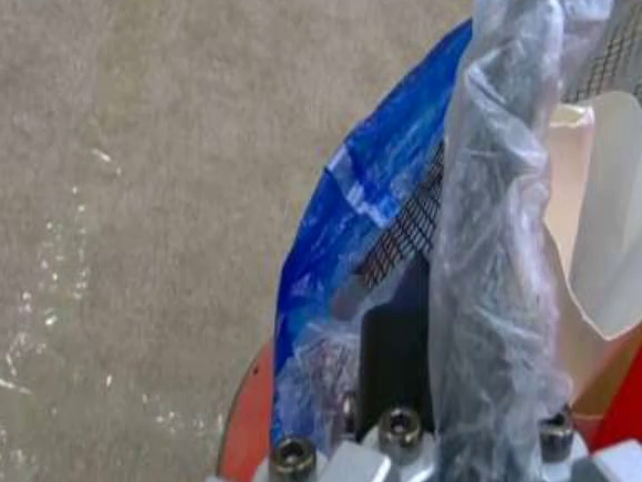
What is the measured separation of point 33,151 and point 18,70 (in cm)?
7.1

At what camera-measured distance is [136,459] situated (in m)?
0.417

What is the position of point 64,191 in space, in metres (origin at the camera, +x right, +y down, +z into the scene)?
(-0.219, -0.031, 0.498)

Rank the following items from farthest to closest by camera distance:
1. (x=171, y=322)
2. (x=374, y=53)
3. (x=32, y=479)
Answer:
(x=374, y=53)
(x=171, y=322)
(x=32, y=479)

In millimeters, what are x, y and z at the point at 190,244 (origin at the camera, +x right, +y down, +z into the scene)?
(-116, 3, 510)

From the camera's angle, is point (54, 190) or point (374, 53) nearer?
point (54, 190)

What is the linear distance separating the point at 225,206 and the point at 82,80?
0.162 m

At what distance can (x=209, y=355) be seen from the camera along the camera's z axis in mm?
468

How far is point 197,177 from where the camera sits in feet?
1.779

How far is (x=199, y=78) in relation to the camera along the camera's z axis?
1.956ft

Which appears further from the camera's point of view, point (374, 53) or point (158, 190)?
point (374, 53)

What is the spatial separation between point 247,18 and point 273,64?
58mm

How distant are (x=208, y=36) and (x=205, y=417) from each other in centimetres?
33.3

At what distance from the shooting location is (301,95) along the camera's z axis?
0.630 metres

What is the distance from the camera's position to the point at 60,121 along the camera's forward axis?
1.727 feet

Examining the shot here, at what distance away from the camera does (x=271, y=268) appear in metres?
0.522

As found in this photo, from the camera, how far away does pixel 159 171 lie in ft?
1.752

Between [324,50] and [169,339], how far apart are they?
0.342m

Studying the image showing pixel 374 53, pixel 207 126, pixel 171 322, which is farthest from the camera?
pixel 374 53

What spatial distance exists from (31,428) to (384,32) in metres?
0.532

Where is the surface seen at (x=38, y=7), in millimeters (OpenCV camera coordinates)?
(-273, -170, 574)

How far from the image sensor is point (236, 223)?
20.98 inches
